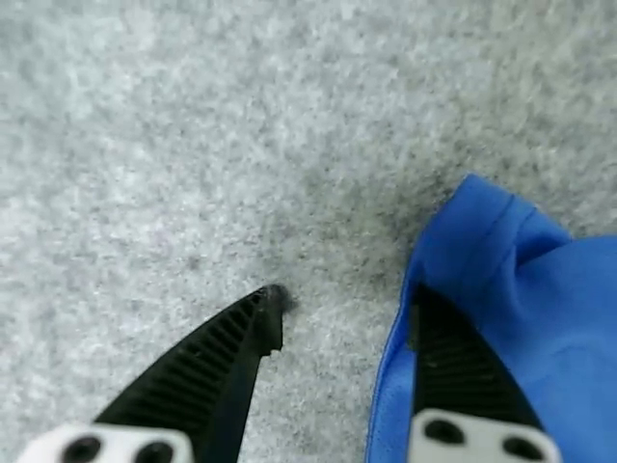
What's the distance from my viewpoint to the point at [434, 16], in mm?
roughly 94 millimeters
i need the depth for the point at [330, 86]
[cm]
roughly 9.9 centimeters
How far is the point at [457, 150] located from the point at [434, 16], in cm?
roughly 3.0 centimeters
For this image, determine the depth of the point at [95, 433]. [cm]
roughly 7.0 centimeters
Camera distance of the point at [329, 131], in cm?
roughly 10.3 centimeters
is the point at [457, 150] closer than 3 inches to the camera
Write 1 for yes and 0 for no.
0
